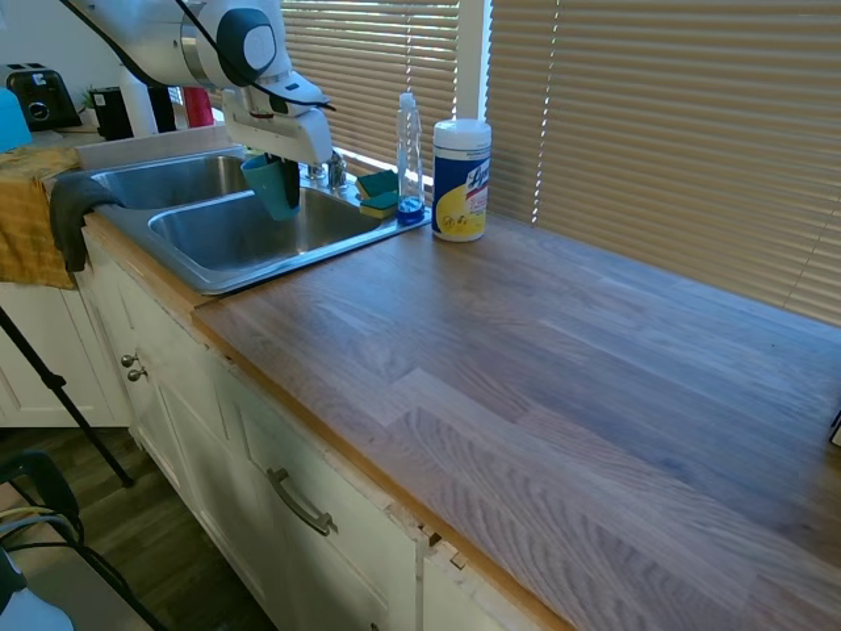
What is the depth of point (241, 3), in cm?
61.7
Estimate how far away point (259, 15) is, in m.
0.627
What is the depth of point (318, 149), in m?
0.750
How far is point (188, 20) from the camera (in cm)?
59.5
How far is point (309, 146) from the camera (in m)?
0.746
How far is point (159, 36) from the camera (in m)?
0.605
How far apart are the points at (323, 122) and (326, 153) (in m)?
0.042
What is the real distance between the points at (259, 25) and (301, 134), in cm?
15.4
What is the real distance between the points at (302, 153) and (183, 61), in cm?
19.8
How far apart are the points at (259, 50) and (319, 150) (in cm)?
15.6
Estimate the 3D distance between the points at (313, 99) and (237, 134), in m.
0.181
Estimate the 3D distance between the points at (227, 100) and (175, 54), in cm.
18.8
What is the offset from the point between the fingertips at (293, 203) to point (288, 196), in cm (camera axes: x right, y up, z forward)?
-0.4, 0.6, -2.1
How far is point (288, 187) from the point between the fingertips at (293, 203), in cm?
4.0
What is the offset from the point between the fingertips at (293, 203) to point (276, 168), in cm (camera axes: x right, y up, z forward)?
-1.6, 4.5, -4.7
